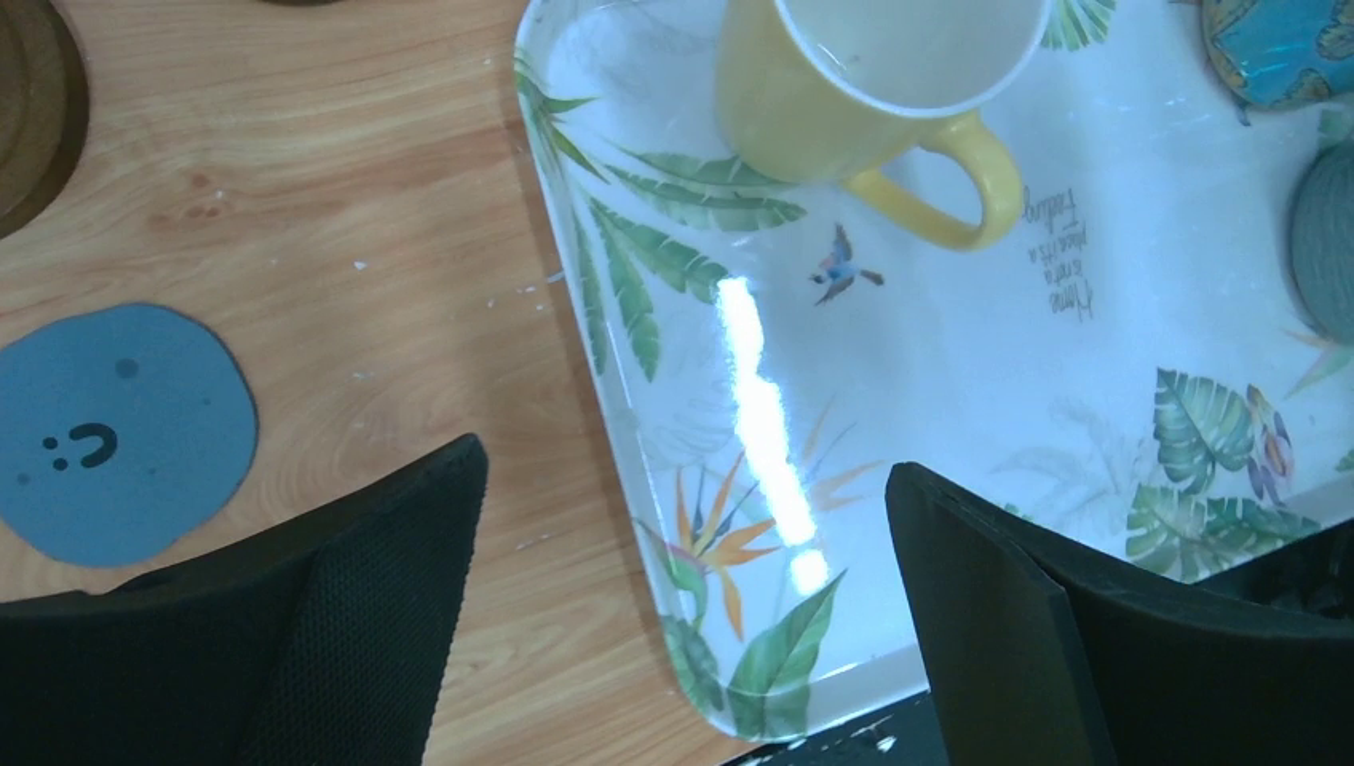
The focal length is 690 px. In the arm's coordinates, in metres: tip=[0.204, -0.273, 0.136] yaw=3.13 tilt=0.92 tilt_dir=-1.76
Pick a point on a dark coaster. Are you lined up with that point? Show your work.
Dark coaster: at (1322, 208)
Spot straight below the gripper: (622, 446)
Error right in the image: about 0.320 m
Error up in the image: about 0.112 m
Image right, in the arm's axes = (cos(yaw), sin(yaw)) = (cos(3.13), sin(3.13)) = (-1.000, 0.012)
Image up, in the arm's axes = (-sin(yaw), cos(yaw)) = (-0.012, -1.000)
Move = error right * image right + error up * image up = 0.320 * (-1.000, 0.012) + 0.112 * (-0.012, -1.000) = (-0.321, -0.108) m
New position = tip + move = (0.204, -0.273) + (-0.321, -0.108) = (-0.117, -0.381) m
Distance to move = sqrt((-0.321)^2 + (-0.108)^2) = 0.339 m
Lined up (within 0.02 m)? 0.339 >= 0.02, so no
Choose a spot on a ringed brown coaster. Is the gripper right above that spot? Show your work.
Ringed brown coaster: at (43, 86)
Spot straight below the gripper: (622, 446)
Error right in the image: about -0.186 m
Error up in the image: about 0.113 m
Image right, in the arm's axes = (cos(yaw), sin(yaw)) = (cos(3.13), sin(3.13)) = (-1.000, 0.012)
Image up, in the arm's axes = (-sin(yaw), cos(yaw)) = (-0.012, -1.000)
Move = error right * image right + error up * image up = -0.186 * (-1.000, 0.012) + 0.113 * (-0.012, -1.000) = (0.185, -0.115) m
New position = tip + move = (0.204, -0.273) + (0.185, -0.115) = (0.389, -0.388) m
Distance to move = sqrt(0.185^2 + (-0.115)^2) = 0.218 m
Lined up (within 0.02 m)? 0.218 >= 0.02, so no
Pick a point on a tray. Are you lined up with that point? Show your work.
Tray: at (1088, 366)
Spot straight below the gripper: (622, 446)
Error right in the image: about 0.210 m
Error up in the image: about 0.036 m
Image right, in the arm's axes = (cos(yaw), sin(yaw)) = (cos(3.13), sin(3.13)) = (-1.000, 0.012)
Image up, in the arm's axes = (-sin(yaw), cos(yaw)) = (-0.012, -1.000)
Move = error right * image right + error up * image up = 0.210 * (-1.000, 0.012) + 0.036 * (-0.012, -1.000) = (-0.210, -0.033) m
New position = tip + move = (0.204, -0.273) + (-0.210, -0.033) = (-0.006, -0.306) m
Distance to move = sqrt((-0.210)^2 + (-0.033)^2) = 0.213 m
Lined up (within 0.02 m)? 0.213 >= 0.02, so no
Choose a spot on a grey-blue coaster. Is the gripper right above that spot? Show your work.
Grey-blue coaster: at (128, 418)
Spot straight below the gripper: (622, 446)
Error right in the image: about -0.167 m
Error up in the image: about 0.007 m
Image right, in the arm's axes = (cos(yaw), sin(yaw)) = (cos(3.13), sin(3.13)) = (-1.000, 0.012)
Image up, in the arm's axes = (-sin(yaw), cos(yaw)) = (-0.012, -1.000)
Move = error right * image right + error up * image up = -0.167 * (-1.000, 0.012) + 0.007 * (-0.012, -1.000) = (0.167, -0.009) m
New position = tip + move = (0.204, -0.273) + (0.167, -0.009) = (0.371, -0.282) m
Distance to move = sqrt(0.167^2 + (-0.009)^2) = 0.167 m
Lined up (within 0.02 m)? 0.167 >= 0.02, so no
